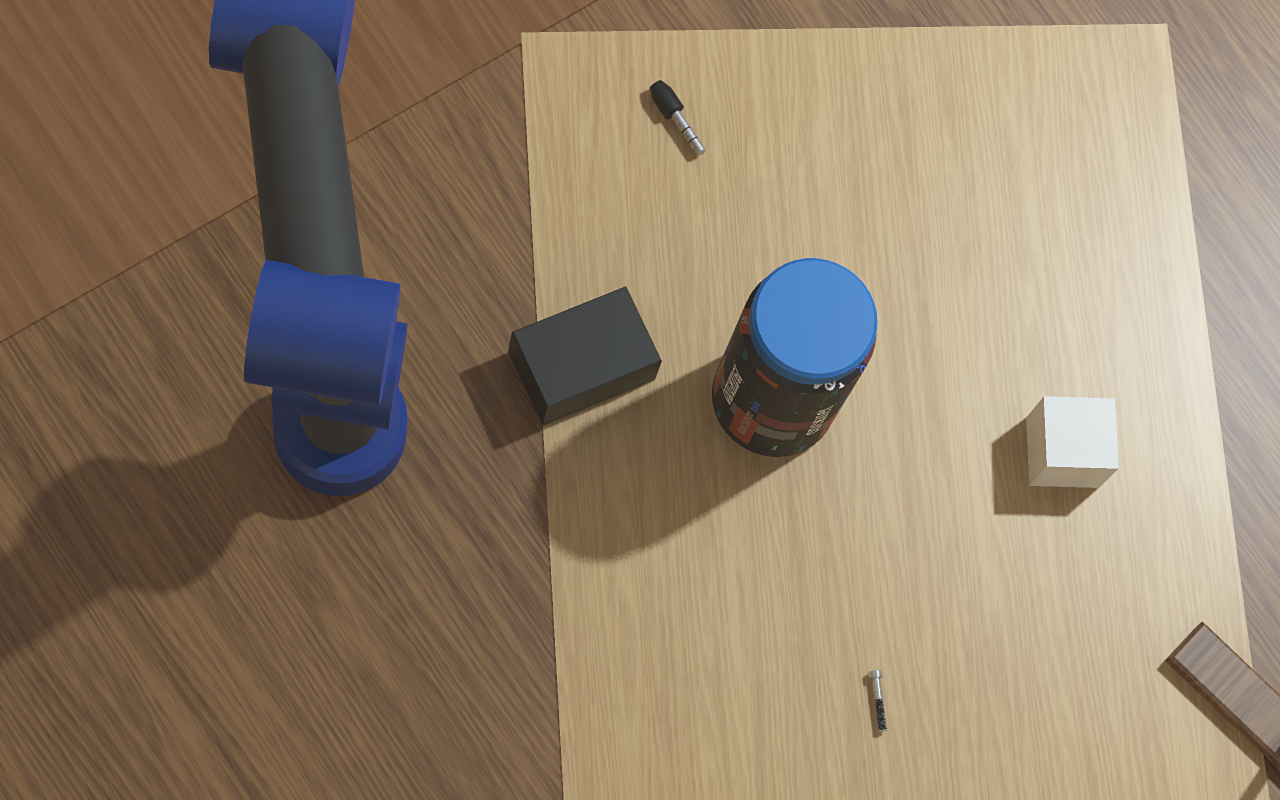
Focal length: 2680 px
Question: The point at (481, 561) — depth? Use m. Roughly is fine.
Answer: 1.5 metres

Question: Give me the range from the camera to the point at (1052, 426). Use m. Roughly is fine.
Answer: 1.5 metres

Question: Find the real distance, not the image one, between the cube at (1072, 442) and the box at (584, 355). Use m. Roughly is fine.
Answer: 0.3 metres

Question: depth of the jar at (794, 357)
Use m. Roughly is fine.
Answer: 1.4 metres

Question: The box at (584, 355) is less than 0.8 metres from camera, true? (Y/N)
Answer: N

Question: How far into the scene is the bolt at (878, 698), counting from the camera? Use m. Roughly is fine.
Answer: 1.5 metres

